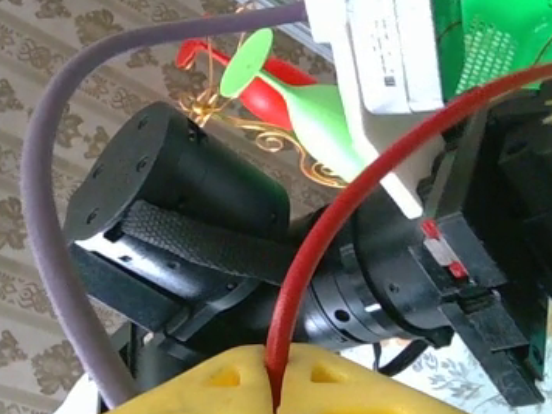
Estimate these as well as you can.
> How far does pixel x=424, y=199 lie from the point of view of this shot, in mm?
186
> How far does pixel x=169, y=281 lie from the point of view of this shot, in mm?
211
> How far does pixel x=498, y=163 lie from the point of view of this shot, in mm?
177
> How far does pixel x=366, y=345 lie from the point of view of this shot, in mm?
234
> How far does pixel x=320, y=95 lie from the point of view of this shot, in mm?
574
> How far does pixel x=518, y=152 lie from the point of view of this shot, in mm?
172
